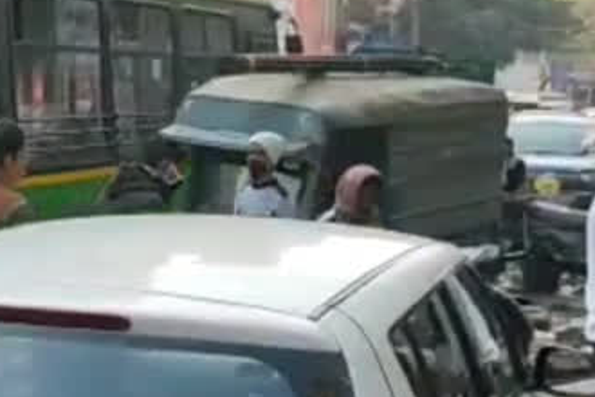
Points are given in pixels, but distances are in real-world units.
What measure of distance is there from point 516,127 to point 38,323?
1897 cm

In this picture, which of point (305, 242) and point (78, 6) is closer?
point (305, 242)

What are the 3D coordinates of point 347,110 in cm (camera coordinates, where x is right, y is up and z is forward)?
(31, 55, 976)

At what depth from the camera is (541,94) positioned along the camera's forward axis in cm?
6091

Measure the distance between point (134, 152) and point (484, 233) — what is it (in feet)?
10.8

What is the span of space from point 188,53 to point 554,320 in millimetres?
3645

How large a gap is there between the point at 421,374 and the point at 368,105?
6.77m

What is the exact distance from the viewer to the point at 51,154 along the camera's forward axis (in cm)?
1020

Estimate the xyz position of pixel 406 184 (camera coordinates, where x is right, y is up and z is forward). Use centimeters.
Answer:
(77, 10, 1110)

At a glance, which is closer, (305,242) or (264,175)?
(305,242)

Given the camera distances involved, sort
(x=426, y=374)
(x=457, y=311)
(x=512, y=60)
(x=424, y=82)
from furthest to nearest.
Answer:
(x=512, y=60)
(x=424, y=82)
(x=457, y=311)
(x=426, y=374)

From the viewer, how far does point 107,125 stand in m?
10.9

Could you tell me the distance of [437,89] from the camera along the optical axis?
12.2 metres

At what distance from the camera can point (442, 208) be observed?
11.8 m

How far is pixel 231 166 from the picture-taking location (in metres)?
9.33

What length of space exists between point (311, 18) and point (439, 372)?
176 ft

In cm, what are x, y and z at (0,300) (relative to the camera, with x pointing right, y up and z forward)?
(-62, -21, 320)

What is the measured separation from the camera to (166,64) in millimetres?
12045

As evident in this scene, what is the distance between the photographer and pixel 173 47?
1217cm

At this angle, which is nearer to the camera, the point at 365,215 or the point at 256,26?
the point at 365,215

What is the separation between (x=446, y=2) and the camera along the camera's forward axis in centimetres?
6809

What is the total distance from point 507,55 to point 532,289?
5335 centimetres

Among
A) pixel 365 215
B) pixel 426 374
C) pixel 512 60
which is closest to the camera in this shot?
pixel 426 374
